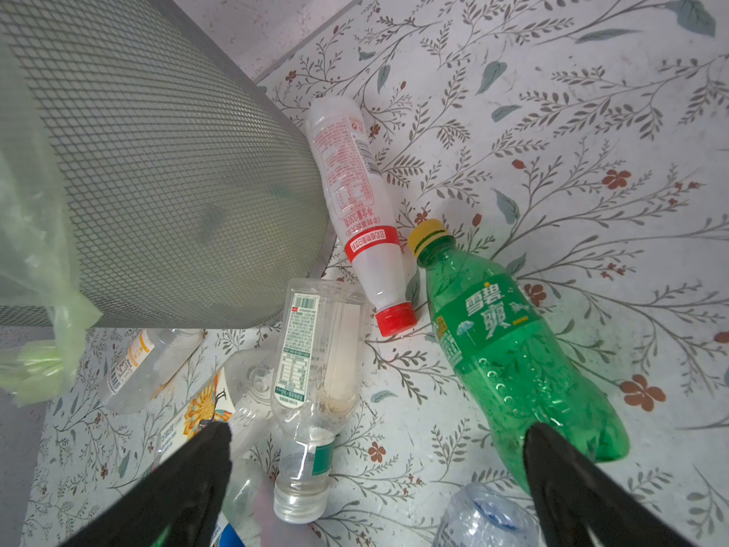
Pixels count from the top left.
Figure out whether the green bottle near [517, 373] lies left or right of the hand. For the green bottle near [517, 373], it's right.
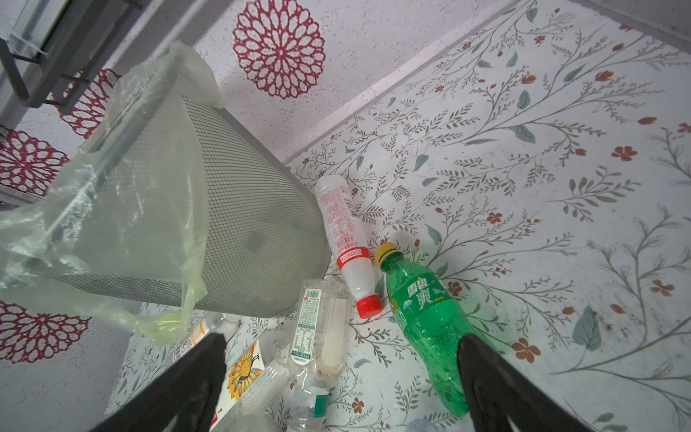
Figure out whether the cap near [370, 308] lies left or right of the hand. For the cap near [370, 308], it's right.
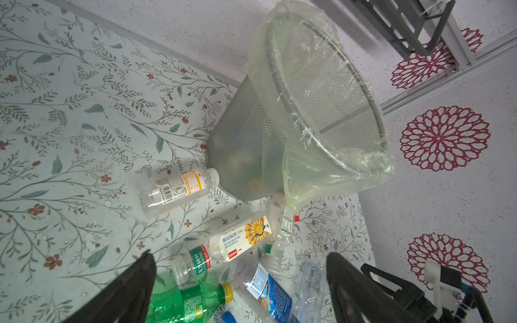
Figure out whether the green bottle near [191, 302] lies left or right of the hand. For the green bottle near [191, 302], it's left.
